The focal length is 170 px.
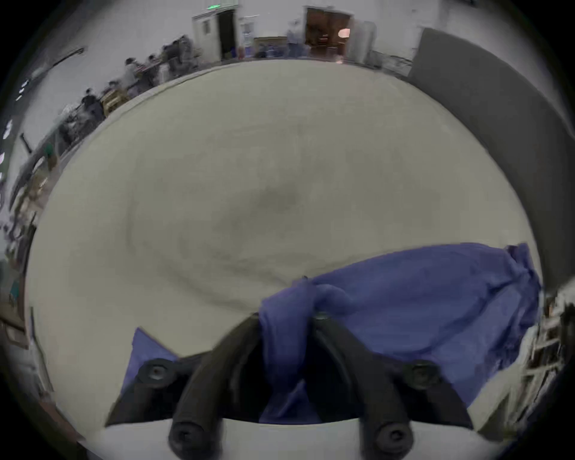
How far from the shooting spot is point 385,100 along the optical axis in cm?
29.8

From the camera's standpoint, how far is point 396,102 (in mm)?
293

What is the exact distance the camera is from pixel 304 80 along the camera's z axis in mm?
319

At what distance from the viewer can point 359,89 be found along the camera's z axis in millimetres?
306

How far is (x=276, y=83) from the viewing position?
1.066ft

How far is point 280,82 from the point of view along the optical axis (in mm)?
324

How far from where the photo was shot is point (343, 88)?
312mm
